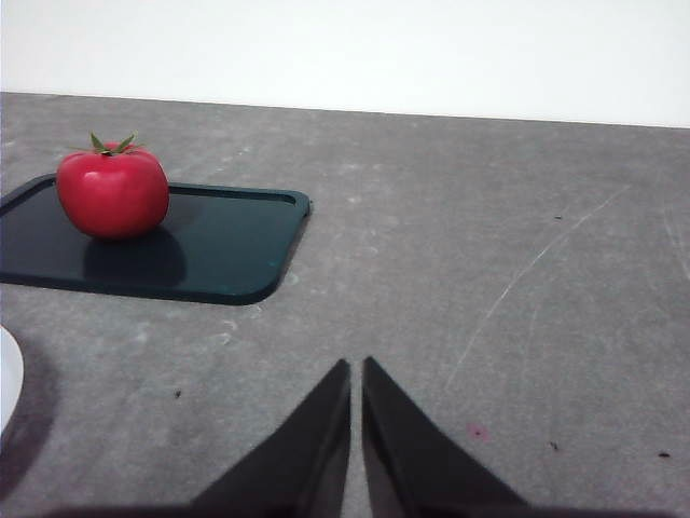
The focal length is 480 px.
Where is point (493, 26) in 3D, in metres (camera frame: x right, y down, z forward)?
(0.181, -0.300, 0.634)

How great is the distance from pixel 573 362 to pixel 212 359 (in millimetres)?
213

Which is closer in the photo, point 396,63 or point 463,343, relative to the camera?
point 463,343

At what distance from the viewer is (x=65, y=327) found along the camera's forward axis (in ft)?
1.003

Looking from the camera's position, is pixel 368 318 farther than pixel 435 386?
Yes

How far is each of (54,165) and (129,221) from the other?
0.227m

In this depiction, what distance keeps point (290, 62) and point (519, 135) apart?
32.7cm

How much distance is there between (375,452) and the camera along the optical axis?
0.098 metres

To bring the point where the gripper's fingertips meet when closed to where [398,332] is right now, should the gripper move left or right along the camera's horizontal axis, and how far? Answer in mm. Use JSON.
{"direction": "right", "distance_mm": 27}

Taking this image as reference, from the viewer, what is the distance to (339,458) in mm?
99

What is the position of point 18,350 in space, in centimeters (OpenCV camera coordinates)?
(-17.9, 5.0, 26.1)

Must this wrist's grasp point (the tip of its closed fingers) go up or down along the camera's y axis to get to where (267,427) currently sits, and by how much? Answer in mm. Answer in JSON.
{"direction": "down", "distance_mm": 57}

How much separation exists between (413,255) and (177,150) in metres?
0.326

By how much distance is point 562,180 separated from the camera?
51.5cm

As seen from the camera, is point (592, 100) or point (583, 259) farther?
point (592, 100)

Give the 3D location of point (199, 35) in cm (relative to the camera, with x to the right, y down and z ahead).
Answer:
(-21.2, -30.7, 67.5)

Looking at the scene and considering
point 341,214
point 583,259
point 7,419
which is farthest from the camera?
point 341,214

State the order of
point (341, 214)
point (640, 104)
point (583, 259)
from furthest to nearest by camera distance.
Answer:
point (640, 104) > point (341, 214) > point (583, 259)

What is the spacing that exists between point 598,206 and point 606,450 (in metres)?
0.290

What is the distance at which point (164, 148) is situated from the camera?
564mm

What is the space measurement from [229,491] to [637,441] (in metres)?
0.244

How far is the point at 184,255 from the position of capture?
0.370 meters

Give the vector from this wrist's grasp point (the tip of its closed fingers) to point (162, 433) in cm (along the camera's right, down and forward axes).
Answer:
(-9.6, 5.8, 12.0)

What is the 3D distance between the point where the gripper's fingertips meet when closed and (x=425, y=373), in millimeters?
167

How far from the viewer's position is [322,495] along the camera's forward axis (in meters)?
0.082

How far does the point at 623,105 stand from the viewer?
0.668m

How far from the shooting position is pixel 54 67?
0.718 metres
